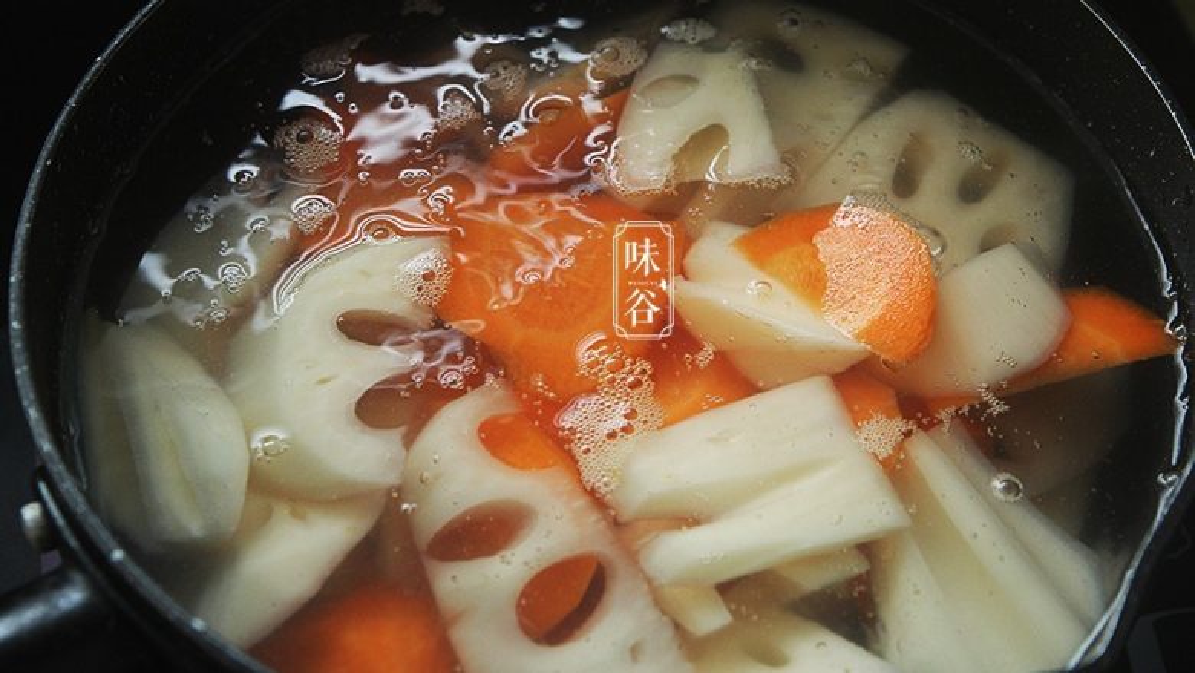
How much further away from here is pixel (34, 69) than pixel (279, 417)?
=> 6.8 cm
What distance separates the carrot piece at pixel (1085, 344) from the camera?
=> 32.6 cm
Distance from camera to the pale vegetable piece at pixel (949, 178): does it exceed 75 cm?
=> no
From the camera, how far is pixel (380, 353)?
=> 31.4 cm
distance from camera to pixel (6, 534)?
=> 35.6 cm
